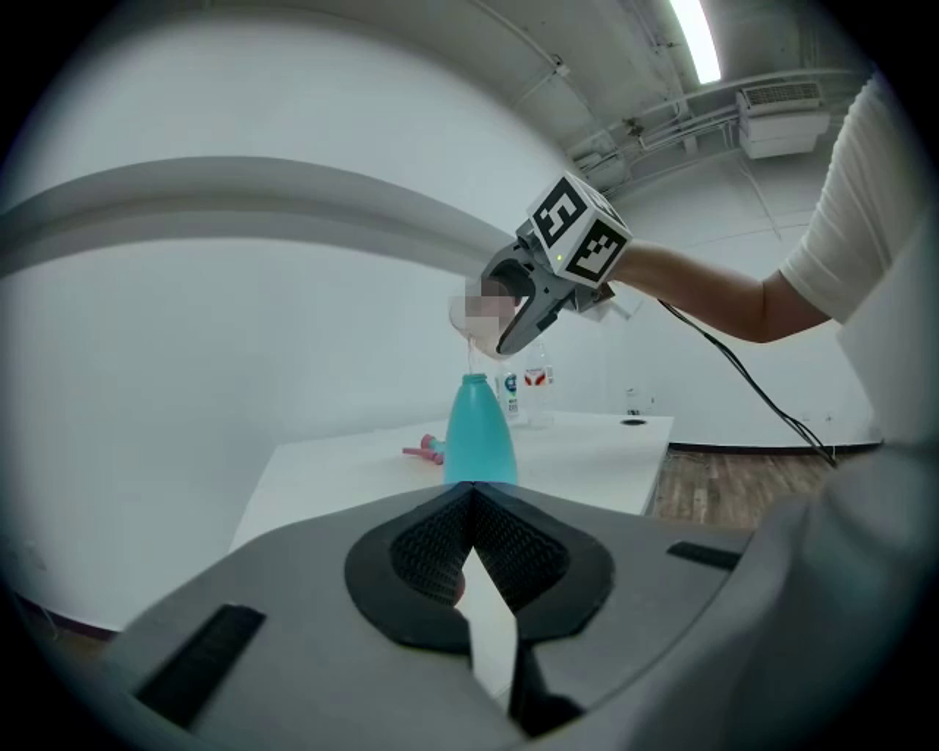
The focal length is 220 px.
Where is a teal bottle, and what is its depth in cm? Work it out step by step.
Pixel: (480, 452)
Opposite edges: (448, 429), (508, 429)
Apparent span = 508 - 448 = 60 px
Physical span ≈ 6.2 cm
Depth = focal length × physical span / apparent span = 220 × 6.2 / 60 = 22.7 cm
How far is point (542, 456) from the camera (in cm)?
33.9
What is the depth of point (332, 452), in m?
0.397
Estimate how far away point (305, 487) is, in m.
0.245
